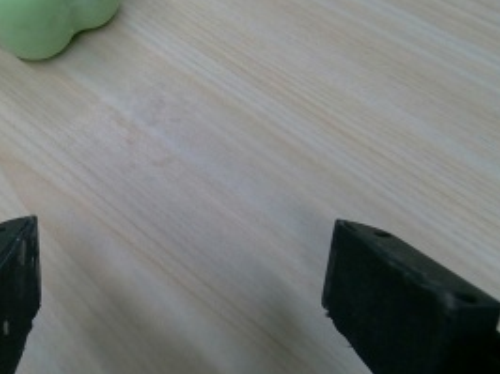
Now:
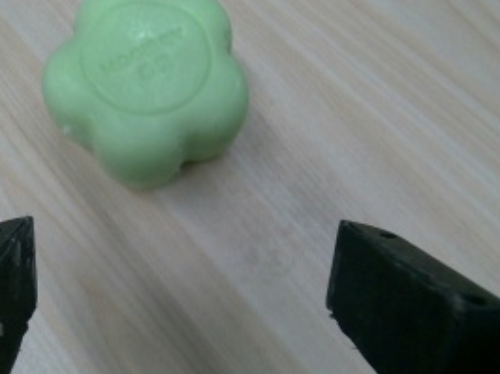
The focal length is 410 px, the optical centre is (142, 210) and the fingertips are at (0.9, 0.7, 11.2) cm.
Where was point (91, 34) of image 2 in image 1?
out of view
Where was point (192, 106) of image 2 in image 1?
out of view
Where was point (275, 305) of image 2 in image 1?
[189, 139]
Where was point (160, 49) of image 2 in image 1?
out of view
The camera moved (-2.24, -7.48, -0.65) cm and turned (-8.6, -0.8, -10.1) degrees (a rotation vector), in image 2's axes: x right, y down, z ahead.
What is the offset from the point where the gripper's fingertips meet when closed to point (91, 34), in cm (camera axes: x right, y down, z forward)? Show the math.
In image 1: out of view, so can't triangulate
Depth ≈ 12.3 cm
Right of the camera = (x − centre x) × depth ÷ focal length = (91 − 142) × 12.3 ÷ 410 = -1.5 cm
Down from the camera = (y − centre y) × depth ÷ focal length = (34 − 210) × 12.3 ÷ 410 = -5.3 cm
From the fingertips = (right, down, depth) − fingertips = (-1.5, -5.3, 12.3) − (0.9, 0.7, 11.2) = (-2.4, -6.0, 1.1) cm
Between the fingers? no
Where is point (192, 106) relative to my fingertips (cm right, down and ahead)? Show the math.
In image 1: out of view, so can't triangulate
Depth ≈ 11.8 cm
Right of the camera = (x − centre x) × depth ÷ focal length = (192 − 142) × 11.8 ÷ 410 = 1.4 cm
Down from the camera = (y − centre y) × depth ÷ focal length = (106 − 210) × 11.8 ÷ 410 = -3.0 cm
From the fingertips = (right, down, depth) − fingertips = (1.4, -3.0, 11.8) − (0.9, 0.7, 11.2) = (0.5, -3.7, 0.6) cm
Between the fingers? no
